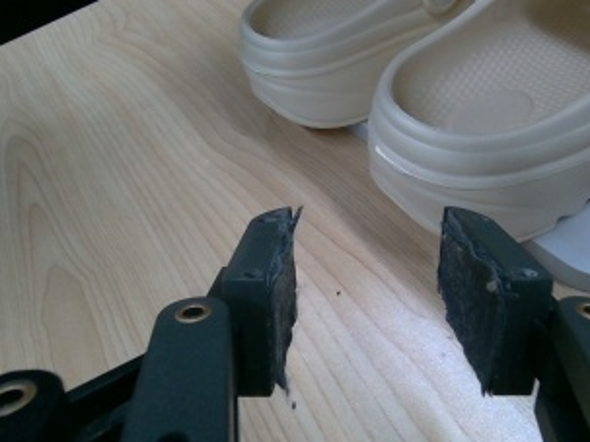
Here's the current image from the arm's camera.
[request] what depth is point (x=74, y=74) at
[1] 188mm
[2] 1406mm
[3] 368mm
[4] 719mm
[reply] 3
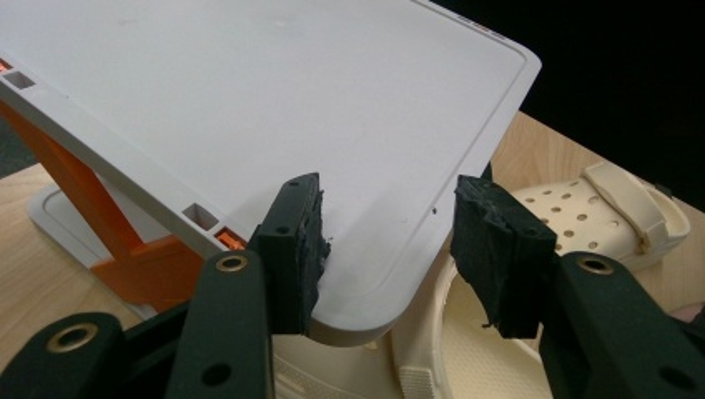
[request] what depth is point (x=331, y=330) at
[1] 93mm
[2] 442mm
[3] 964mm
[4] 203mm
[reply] 1
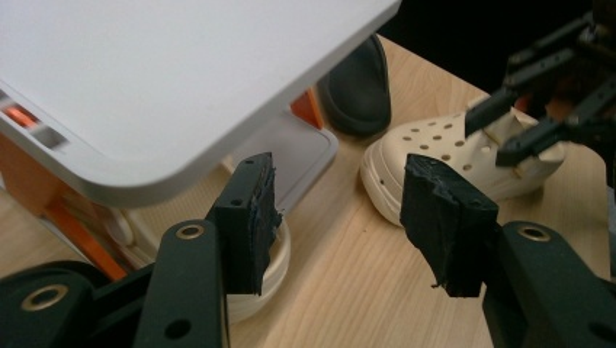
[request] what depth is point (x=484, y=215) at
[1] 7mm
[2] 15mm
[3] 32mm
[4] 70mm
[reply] 4
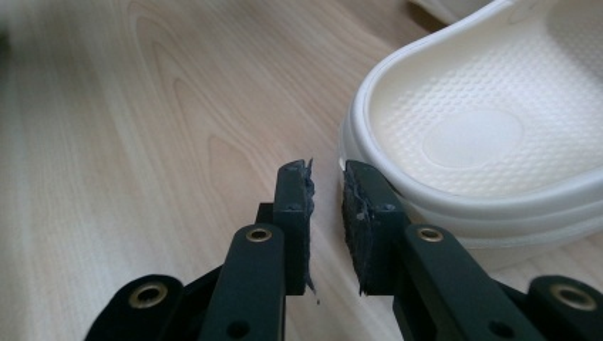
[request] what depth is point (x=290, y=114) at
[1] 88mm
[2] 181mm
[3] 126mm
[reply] 2
